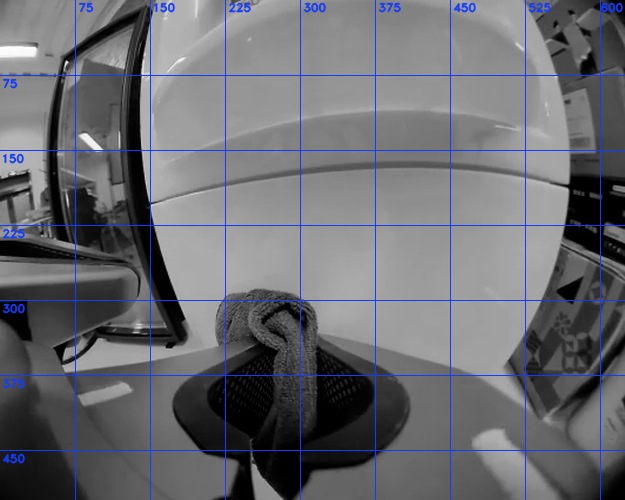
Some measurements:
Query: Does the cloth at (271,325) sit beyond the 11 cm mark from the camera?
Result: No
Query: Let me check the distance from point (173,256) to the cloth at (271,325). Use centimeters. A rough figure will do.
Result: Estimated: 10 cm.
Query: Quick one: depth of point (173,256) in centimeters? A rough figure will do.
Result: 11 cm.
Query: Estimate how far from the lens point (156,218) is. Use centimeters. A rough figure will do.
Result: Roughly 11 cm.
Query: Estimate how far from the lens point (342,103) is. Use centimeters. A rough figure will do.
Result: That's 6 cm.
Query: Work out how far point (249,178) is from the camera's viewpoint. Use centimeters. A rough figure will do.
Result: Around 8 cm.
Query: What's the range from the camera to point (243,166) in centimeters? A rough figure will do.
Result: It's 8 cm away.
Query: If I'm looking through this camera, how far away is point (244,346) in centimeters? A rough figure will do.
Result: Approximately 8 cm.
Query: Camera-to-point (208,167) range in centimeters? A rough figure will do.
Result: Roughly 8 cm.
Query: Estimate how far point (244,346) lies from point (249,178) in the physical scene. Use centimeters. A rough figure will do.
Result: The distance is about 9 cm.
